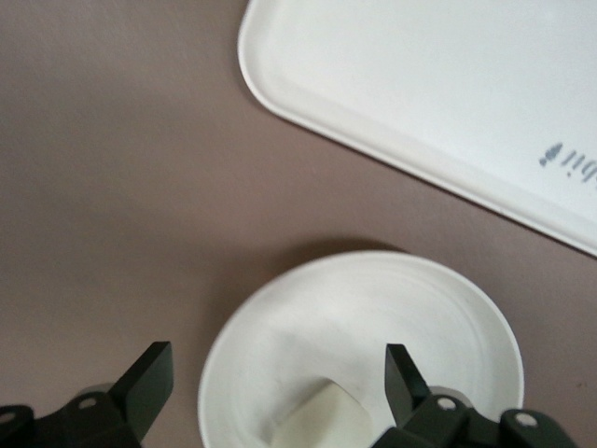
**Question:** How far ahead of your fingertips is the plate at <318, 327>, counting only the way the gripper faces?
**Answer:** Still 6.3 centimeters.

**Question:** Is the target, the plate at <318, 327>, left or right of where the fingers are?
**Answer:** Going by the photo, right.

